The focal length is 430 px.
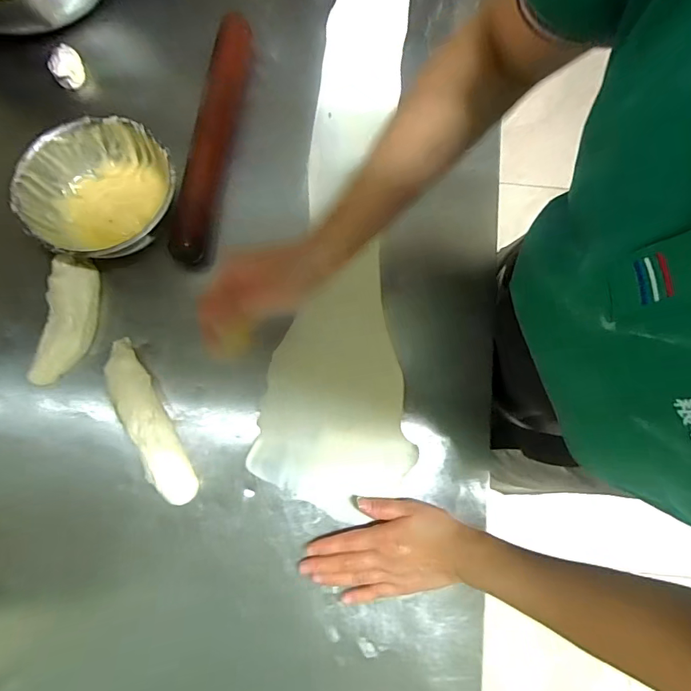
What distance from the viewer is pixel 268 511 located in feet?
1.520

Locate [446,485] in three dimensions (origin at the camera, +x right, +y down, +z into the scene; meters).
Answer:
(0.111, 0.155, 0.470)

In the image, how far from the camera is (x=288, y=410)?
19.04 inches

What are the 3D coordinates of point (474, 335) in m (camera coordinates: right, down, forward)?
(0.163, -0.013, 0.538)

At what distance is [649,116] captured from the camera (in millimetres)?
189

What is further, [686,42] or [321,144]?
[321,144]

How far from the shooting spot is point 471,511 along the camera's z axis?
0.467 m

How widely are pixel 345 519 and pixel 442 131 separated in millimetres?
389

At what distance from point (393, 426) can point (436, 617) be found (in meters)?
0.201

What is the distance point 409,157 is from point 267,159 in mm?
294

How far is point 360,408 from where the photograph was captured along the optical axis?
49.3 cm

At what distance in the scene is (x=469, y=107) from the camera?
346 millimetres

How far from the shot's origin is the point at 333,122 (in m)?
0.551

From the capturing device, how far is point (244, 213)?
0.537m

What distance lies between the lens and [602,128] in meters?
0.238

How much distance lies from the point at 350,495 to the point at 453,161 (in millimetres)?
348

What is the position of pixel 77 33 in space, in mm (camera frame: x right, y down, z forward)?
(-359, -417, 570)

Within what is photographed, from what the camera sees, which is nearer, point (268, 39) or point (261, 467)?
point (261, 467)

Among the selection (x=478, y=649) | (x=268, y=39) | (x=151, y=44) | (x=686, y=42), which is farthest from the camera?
(x=151, y=44)

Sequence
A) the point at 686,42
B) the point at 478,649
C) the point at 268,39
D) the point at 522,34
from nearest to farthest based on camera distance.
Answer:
the point at 686,42
the point at 522,34
the point at 478,649
the point at 268,39

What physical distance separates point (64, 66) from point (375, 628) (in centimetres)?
75.9

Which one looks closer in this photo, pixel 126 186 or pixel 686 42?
pixel 686 42

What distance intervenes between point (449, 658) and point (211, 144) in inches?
24.57
